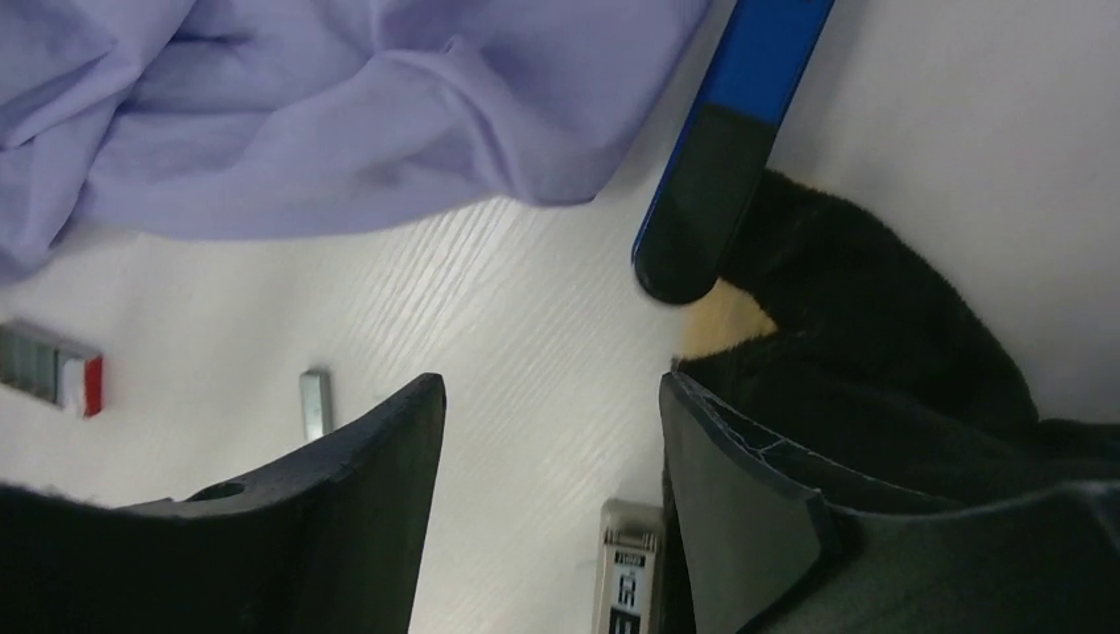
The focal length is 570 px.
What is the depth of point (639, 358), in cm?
25.8
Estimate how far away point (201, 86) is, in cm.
26.1
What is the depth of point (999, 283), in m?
0.215
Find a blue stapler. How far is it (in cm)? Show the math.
Pixel: (725, 141)
Endpoints: (685, 125), (766, 159)
Span in pixels = sqrt((766 - 685)^2 + (159 - 125)^2) = 88 px
Real span ≈ 2.7 cm
Distance from the camera = focal length * real span / span in pixels = 570 * 2.7 / 88 = 17.5 cm
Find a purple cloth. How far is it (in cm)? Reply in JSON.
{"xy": [211, 118], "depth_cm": 25.3}
